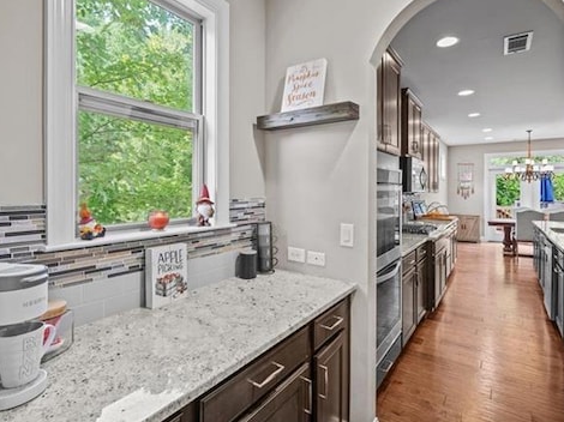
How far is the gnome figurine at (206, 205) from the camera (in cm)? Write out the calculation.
Edge pixels: (203, 183), (206, 226)
True span ≈ 23.4 cm
Span in pixels = √((206 - 203)² + (226 - 183)²) = 43 px
Focal length ≈ 320 px
Depth = focal length · true span / span in pixels = 320 · 23.4 / 43 = 174.1 cm
